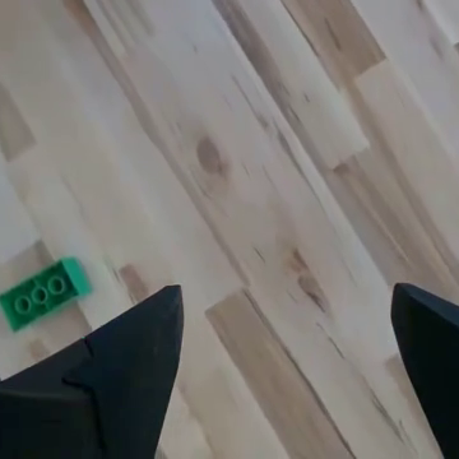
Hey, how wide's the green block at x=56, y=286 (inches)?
Approximately 1.2 inches.
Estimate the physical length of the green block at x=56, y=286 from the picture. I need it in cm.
Approximately 7.0 centimeters.
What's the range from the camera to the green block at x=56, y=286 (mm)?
Approximately 319 millimeters.
